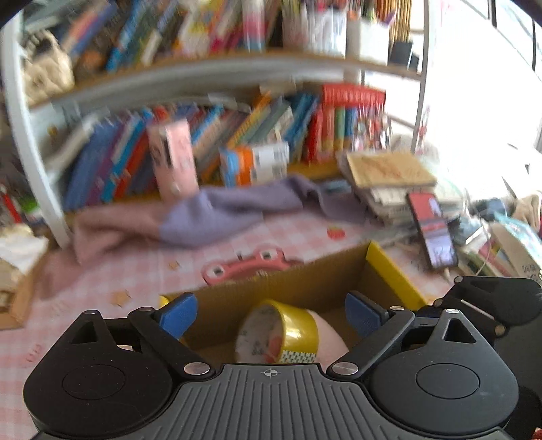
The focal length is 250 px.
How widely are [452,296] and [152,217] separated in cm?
44.8

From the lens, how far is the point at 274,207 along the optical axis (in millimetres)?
507

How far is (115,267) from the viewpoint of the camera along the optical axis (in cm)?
40.9

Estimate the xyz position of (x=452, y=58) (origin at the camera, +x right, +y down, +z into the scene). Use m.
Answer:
(0.870, -0.852, 0.763)

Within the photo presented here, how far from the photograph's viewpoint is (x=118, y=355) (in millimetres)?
58

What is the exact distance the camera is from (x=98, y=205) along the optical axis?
0.510 metres

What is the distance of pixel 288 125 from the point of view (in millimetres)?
575

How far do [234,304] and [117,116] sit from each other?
1.626ft

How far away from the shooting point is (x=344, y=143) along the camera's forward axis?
0.660m

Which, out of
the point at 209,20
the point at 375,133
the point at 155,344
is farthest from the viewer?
the point at 375,133

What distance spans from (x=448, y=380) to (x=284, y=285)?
0.230m

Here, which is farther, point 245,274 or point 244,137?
point 244,137

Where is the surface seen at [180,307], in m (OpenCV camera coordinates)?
(-0.045, 0.036, 0.115)

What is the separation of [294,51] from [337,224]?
37.7 cm

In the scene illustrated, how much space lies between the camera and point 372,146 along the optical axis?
0.607 meters

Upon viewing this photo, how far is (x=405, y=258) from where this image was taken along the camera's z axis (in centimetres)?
42.5

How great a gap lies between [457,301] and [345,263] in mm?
150

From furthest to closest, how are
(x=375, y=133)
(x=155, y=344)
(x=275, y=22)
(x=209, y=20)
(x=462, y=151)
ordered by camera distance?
(x=462, y=151) → (x=375, y=133) → (x=275, y=22) → (x=209, y=20) → (x=155, y=344)

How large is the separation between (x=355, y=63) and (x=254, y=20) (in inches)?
9.13

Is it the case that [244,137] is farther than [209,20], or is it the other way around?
[244,137]

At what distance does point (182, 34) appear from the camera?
1.217 ft

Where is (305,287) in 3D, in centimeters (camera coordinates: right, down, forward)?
(3.8, 6.2, 28.5)
